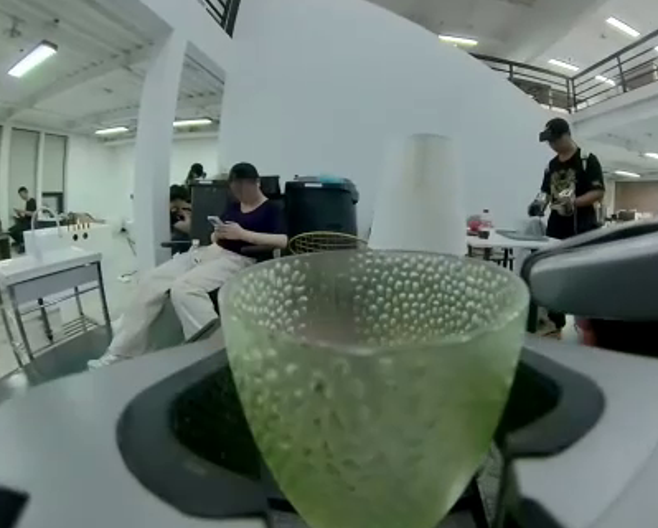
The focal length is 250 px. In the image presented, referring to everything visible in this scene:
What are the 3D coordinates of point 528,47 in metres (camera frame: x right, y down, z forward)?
(5.031, -5.369, 3.565)

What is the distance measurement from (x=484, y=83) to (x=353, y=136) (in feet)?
5.460

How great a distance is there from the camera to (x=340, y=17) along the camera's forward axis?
1.963 metres

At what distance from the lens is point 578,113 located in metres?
2.684

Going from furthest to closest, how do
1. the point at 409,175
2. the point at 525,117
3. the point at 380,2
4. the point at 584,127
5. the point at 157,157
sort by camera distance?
1. the point at 380,2
2. the point at 584,127
3. the point at 525,117
4. the point at 157,157
5. the point at 409,175

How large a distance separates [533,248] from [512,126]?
2.118 meters

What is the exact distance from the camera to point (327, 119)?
2319 millimetres

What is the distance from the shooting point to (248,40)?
2.177 m

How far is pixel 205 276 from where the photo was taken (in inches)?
45.73

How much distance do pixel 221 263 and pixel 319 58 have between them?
2403mm

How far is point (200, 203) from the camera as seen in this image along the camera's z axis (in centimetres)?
198.9

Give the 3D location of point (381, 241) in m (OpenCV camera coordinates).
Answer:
(0.074, -0.031, 0.347)

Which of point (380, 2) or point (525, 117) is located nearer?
point (525, 117)

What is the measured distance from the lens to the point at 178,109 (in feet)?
12.593

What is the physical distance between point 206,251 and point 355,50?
2.514m

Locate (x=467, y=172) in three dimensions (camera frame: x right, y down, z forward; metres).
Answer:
(1.502, -0.961, 2.311)

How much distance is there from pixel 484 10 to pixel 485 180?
590.6cm

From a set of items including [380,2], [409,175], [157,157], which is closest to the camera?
[409,175]

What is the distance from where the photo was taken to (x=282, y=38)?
83.49 inches

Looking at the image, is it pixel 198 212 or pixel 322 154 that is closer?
pixel 198 212

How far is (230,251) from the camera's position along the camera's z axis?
1.422 metres

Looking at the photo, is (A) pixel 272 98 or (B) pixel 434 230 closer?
(B) pixel 434 230

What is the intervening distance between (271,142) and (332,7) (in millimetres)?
1798
